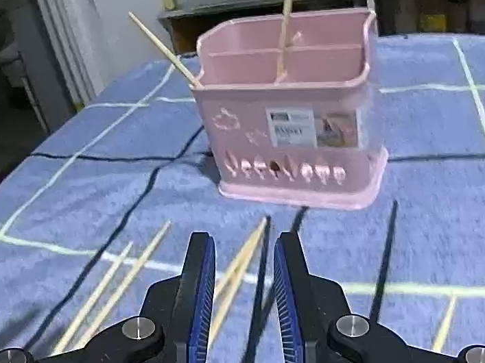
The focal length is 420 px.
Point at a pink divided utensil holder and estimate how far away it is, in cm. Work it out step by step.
Position in the image: (298, 140)
Endpoints: (203, 121), (375, 106)
Apparent size = sqrt((375 - 203)^2 + (121 - 106)^2) = 173 px
Actual size ≈ 14.3 cm
Distance from the camera = focal length * actual size / apparent size = 420 * 14.3 / 173 = 34.7 cm
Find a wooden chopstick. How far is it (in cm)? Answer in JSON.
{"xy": [180, 68], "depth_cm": 34.6}
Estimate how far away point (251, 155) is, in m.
0.359
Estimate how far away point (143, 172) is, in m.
0.444
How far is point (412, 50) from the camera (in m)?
0.581
